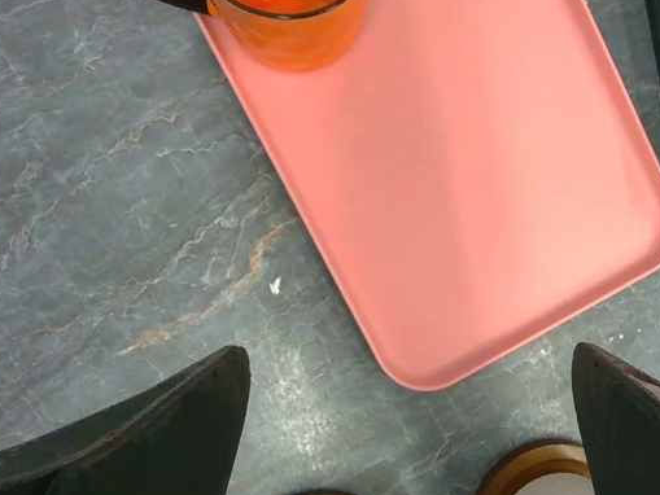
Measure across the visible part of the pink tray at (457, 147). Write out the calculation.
Actual size ≈ 22.1 cm
Edge pixels: (299, 213), (606, 51)
Apparent size = √((606 − 299)² + (213 − 51)²) = 347 px
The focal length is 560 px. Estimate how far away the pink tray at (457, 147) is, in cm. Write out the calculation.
Distance = focal length × actual size ÷ apparent size = 560 × 22.1 ÷ 347 = 35.7 cm
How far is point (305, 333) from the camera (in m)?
0.35
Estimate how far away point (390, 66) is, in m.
0.35
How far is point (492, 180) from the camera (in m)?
0.36
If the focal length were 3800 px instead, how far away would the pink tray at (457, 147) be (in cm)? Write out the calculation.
Distance = focal length × actual size ÷ apparent size = 3800 × 22.1 ÷ 347 = 242.0 cm
